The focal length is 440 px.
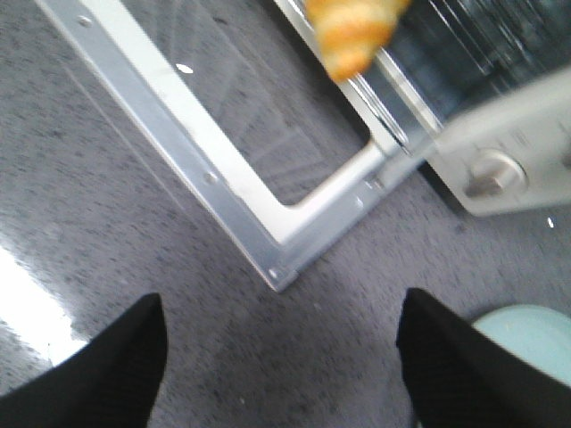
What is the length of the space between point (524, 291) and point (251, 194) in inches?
10.51

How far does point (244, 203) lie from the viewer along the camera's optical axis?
0.914 feet

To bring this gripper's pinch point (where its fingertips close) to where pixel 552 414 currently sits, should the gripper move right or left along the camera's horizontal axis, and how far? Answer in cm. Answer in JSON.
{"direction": "right", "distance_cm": 3.7}

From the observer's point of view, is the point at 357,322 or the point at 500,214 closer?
the point at 357,322

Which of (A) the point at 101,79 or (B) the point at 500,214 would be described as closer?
(A) the point at 101,79

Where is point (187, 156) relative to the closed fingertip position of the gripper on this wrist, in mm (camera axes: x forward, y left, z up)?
(153, 63, 62)

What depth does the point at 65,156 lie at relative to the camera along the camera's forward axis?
0.28 metres

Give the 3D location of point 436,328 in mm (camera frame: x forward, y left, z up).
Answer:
(91, -31, -26)

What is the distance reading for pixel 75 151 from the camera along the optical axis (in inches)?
10.97

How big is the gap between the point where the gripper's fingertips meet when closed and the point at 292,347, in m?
0.20

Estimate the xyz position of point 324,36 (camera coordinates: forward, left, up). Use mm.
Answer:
(248, -20, 95)

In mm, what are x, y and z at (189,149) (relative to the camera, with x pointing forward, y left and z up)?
(272, 62, 35)

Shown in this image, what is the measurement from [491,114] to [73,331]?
28.8cm

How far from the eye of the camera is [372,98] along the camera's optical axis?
31.0cm

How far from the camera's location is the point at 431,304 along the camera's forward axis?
103 mm

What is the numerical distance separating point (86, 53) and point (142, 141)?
0.205 ft

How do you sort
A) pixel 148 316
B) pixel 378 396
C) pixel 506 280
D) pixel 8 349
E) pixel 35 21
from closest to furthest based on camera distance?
pixel 148 316
pixel 8 349
pixel 35 21
pixel 378 396
pixel 506 280

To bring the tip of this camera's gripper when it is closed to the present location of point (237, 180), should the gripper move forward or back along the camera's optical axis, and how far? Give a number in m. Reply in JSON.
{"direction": "forward", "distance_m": 0.162}

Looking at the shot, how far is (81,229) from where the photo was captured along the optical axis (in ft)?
0.90

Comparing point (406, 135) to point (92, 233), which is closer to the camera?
point (92, 233)

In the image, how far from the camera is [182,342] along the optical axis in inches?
11.16

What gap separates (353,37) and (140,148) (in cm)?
15.4

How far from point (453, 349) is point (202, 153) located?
0.22 metres

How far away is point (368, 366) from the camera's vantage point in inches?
12.83

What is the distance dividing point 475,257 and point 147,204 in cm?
27.2

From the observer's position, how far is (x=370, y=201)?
0.30m

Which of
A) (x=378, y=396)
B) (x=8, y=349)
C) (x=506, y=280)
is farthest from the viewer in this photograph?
(x=506, y=280)
